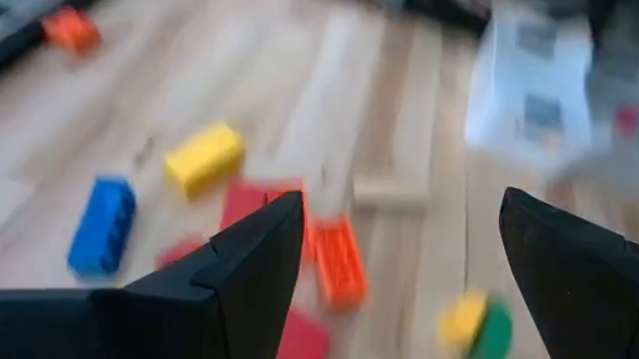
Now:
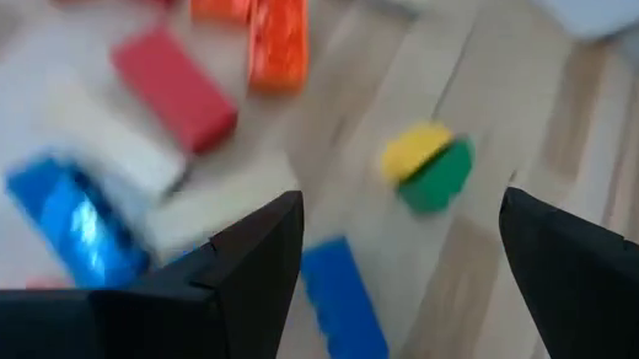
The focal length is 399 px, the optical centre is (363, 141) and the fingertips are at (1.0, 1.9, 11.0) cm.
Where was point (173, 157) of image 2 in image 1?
out of view
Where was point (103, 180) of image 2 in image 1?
out of view
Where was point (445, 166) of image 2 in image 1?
[493, 331]
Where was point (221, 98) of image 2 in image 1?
[315, 327]
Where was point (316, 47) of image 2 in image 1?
[365, 259]
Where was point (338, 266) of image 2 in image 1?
out of view
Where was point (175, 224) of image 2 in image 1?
out of view
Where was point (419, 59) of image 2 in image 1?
[439, 240]
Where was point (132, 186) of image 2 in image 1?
out of view
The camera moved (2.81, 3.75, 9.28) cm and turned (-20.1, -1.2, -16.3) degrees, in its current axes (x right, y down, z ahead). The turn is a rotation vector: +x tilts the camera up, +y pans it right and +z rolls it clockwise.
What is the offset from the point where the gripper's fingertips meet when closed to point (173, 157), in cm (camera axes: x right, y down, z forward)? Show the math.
Match in image 1: out of view, so can't triangulate
Depth by eye ~ 20.2 cm
Right of the camera = (x - centre x) * depth / focal length = (173 - 363) * 20.2 / 399 = -9.6 cm
Down from the camera = (y - centre y) * depth / focal length = (157 - 141) * 20.2 / 399 = 0.8 cm
Offset = (right, down, depth) - fingertips = (-9.6, 0.8, 20.2) - (1.0, 1.9, 11.0) = (-10.6, -1.1, 9.2) cm
If I closed now, would that point be between the fingertips? no
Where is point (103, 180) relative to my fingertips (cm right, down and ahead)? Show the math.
Match in image 1: out of view, so can't triangulate
Depth by eye ~ 19.0 cm
Right of the camera = (x - centre x) * depth / focal length = (103 - 363) * 19.0 / 399 = -12.4 cm
Down from the camera = (y - centre y) * depth / focal length = (180 - 141) * 19.0 / 399 = 1.9 cm
Offset = (right, down, depth) - fingertips = (-12.4, 1.9, 19.0) - (1.0, 1.9, 11.0) = (-13.4, 0.0, 8.0) cm
If I closed now, would that point be between the fingertips? no
